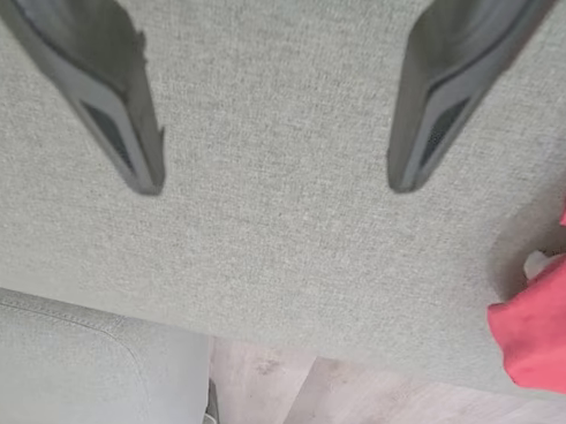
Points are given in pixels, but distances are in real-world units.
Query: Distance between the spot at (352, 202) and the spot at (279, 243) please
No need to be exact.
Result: Around 5 centimetres.
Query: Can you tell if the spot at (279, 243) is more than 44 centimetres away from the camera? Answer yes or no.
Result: No.
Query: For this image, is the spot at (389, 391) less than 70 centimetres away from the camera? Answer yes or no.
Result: No.
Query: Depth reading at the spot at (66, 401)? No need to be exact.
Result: Around 78 centimetres.
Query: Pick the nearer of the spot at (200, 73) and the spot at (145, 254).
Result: The spot at (200, 73).
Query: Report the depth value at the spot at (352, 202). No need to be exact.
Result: Around 24 centimetres.
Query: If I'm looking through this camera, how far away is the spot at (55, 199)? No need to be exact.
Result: Around 28 centimetres.
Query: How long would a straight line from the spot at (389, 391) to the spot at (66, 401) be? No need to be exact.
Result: Around 98 centimetres.
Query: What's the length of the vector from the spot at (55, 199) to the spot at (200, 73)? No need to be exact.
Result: Around 12 centimetres.
